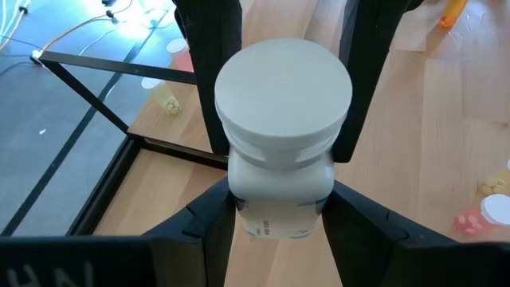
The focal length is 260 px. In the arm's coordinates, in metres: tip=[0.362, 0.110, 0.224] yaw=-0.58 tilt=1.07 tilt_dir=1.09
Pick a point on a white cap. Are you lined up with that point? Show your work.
White cap: at (283, 88)
Spot straight below the gripper: (280, 190)
Offset right in the picture ≈ 0.007 m
Offset up in the picture ≈ -0.001 m
Picture right, in the arm's axes = (cos(yaw), sin(yaw)) = (cos(-0.58), sin(-0.58)) = (0.836, -0.548)
Picture up, in the arm's axes = (-sin(yaw), cos(yaw)) = (0.548, 0.836)
Move = offset right * picture right + offset up * picture up = 0.007 * (0.836, -0.548) + (-0.001) * (0.548, 0.836) = (0.005, -0.005) m
Goal = tip + move = (0.362, 0.110) + (0.005, -0.005) = (0.367, 0.105) m
Distance to move = sqrt(0.005^2 + (-0.005)^2) = 0.007 m
Lined up (within 0.02 m)? 0.007 < 0.02, so yes
